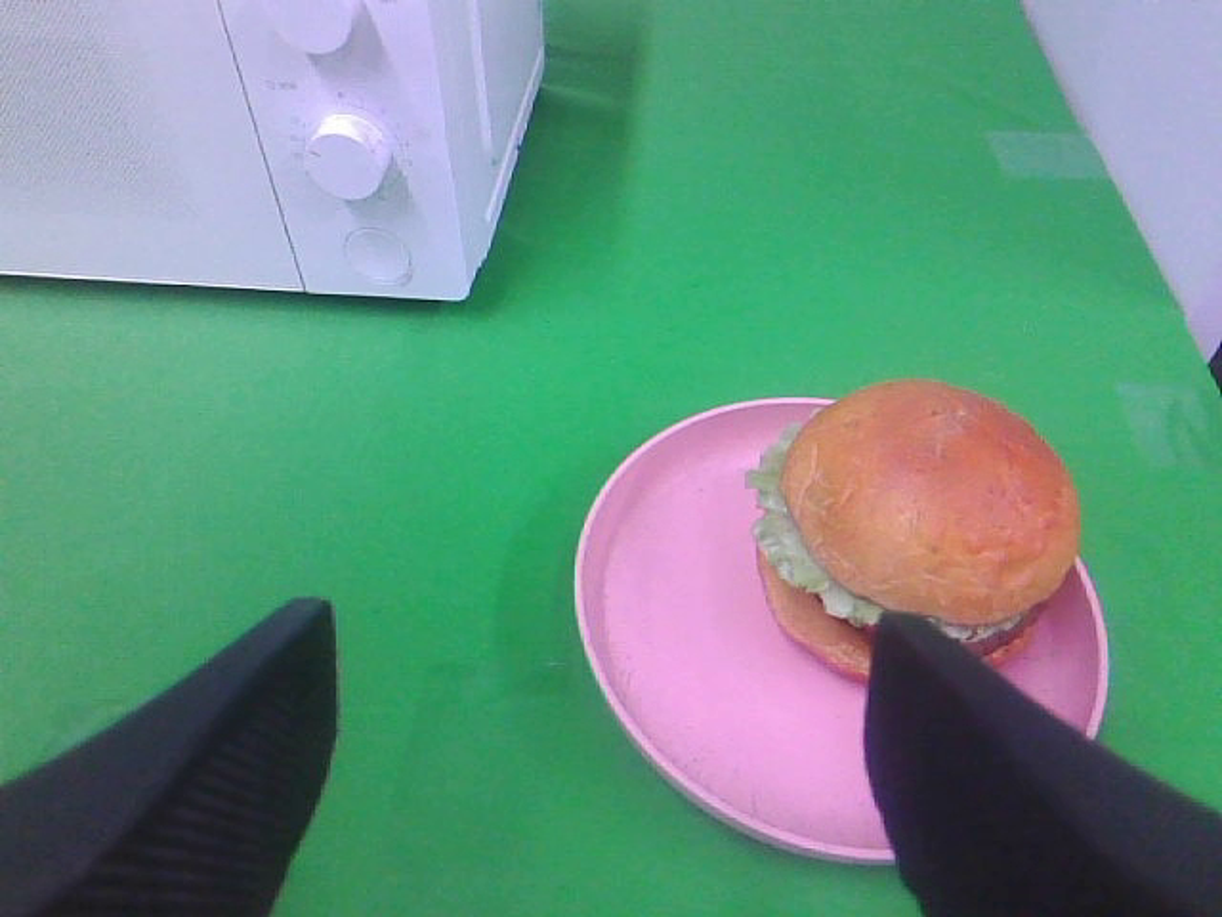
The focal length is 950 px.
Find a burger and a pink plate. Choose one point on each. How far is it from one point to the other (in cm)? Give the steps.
Burger: at (927, 505), depth ≈ 32.4 cm
Pink plate: at (669, 652), depth ≈ 39.1 cm
Difference across the image ≈ 10.6 cm
Depth difference = 39.1 − 32.4 = 6.7 cm
Distance = √(difference across the image² + depth difference²) = √(10.6² + 6.7²) = 12.5 cm
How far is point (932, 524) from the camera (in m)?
0.32
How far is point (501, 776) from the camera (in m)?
0.36
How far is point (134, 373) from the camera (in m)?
0.51
